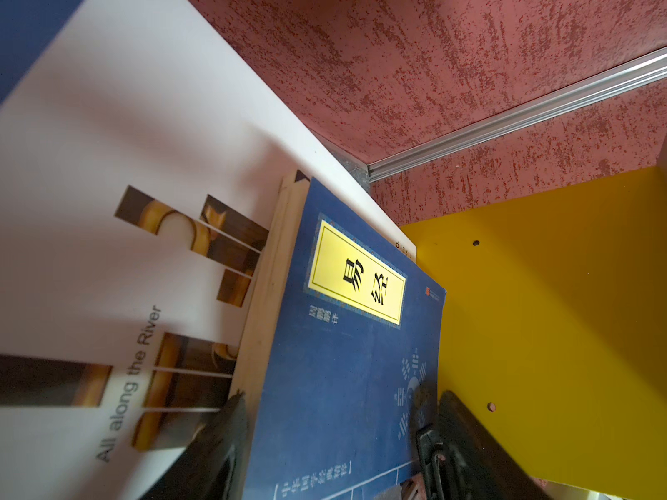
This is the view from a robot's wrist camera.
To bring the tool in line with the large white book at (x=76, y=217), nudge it left.
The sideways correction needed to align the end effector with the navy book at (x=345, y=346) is 0.2 cm to the right.
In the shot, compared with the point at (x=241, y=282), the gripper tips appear lower.
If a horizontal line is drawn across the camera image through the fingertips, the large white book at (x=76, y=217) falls above it.
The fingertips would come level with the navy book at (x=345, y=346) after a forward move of 4.0 cm.
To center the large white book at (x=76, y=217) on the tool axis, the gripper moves 7.5 cm to the left and 5.9 cm up.
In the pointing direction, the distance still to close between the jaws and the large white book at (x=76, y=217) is 1.5 cm.
